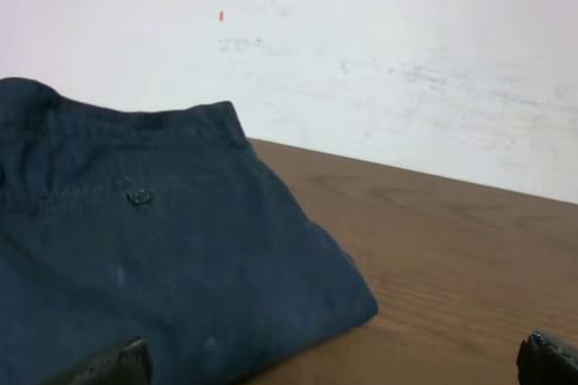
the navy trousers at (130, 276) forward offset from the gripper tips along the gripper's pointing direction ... 0.11 metres
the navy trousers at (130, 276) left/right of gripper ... left
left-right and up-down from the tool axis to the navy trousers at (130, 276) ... 0.12 metres left, then 0.06 metres down
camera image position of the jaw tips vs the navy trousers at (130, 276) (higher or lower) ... lower
